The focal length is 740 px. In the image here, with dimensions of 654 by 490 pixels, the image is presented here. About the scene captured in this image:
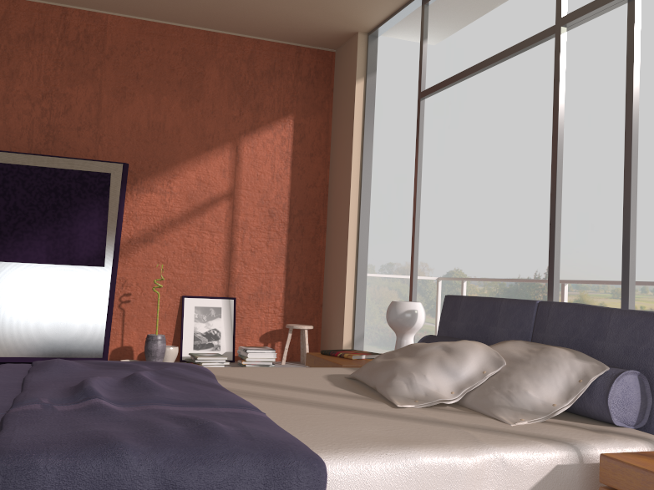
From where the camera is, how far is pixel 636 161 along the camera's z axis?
3290 millimetres

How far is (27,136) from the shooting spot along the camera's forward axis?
6.00 metres

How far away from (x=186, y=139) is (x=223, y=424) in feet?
15.4

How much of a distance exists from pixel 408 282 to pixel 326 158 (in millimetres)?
16884

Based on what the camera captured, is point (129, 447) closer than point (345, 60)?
Yes

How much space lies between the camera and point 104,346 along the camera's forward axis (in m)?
5.69

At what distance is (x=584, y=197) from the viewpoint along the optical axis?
2168 cm

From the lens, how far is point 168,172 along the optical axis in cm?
636

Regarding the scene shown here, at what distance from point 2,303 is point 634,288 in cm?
434

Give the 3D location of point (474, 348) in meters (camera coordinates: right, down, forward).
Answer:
(0.56, 0.39, 2.80)

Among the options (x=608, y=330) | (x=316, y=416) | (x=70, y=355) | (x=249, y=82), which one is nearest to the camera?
(x=316, y=416)

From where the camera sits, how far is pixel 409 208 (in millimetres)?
23526

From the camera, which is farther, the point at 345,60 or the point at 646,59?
the point at 646,59

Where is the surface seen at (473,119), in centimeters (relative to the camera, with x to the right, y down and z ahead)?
(458, -393, 2299)

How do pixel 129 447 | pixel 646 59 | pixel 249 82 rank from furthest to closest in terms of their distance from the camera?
pixel 646 59 > pixel 249 82 > pixel 129 447

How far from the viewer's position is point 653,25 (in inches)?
838

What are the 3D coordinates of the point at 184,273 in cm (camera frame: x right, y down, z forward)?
(-121, 24, 637)

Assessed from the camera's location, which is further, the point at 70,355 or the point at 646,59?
the point at 646,59

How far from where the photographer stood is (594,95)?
21762 mm

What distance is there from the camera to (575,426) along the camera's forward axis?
2.34m

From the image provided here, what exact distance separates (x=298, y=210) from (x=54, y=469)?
17.0ft

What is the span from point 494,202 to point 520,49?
61.9ft

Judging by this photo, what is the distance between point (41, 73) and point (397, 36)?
297 centimetres
